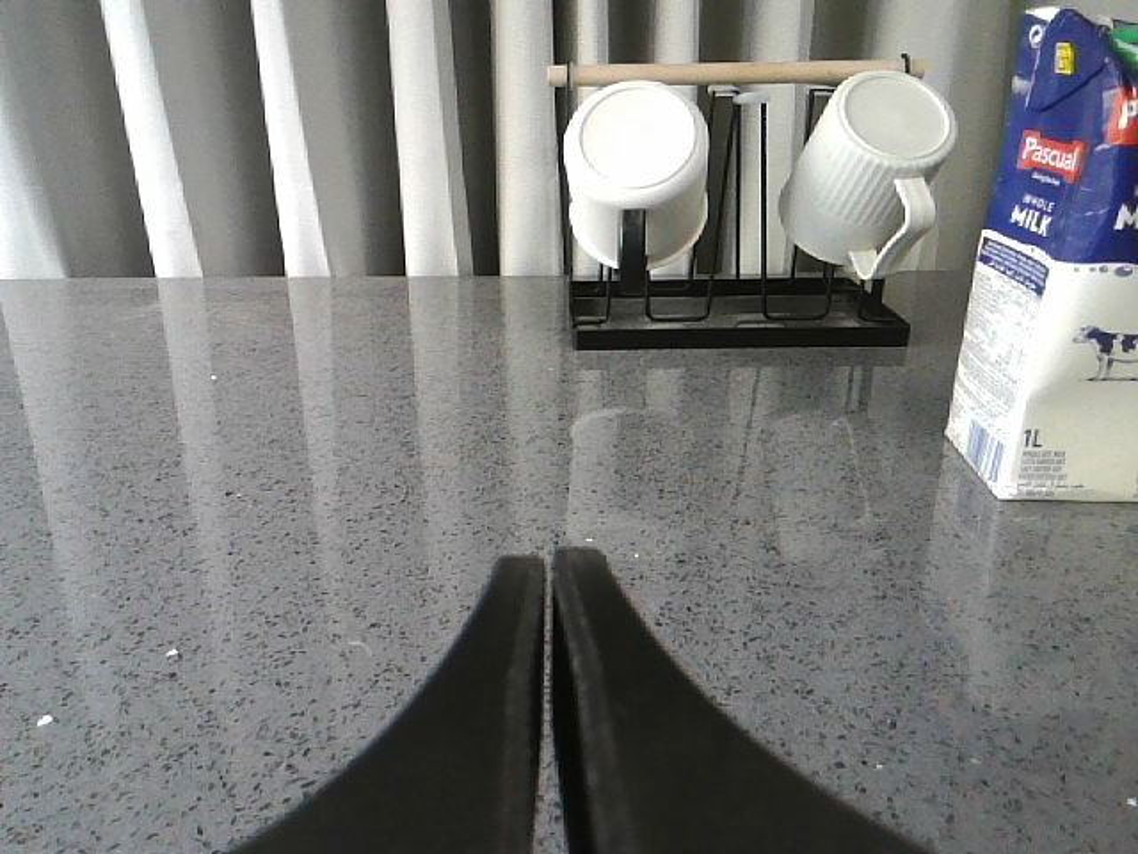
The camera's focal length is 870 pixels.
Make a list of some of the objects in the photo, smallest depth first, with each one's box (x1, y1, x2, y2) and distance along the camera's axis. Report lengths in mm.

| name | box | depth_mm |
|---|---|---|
| blue and white milk carton | [946, 7, 1138, 502] | 363 |
| white mug | [564, 80, 708, 269] | 509 |
| white mug | [779, 71, 957, 279] | 520 |
| black metal dish rack | [562, 85, 910, 350] | 655 |
| white curtain | [0, 0, 1028, 278] | 723 |

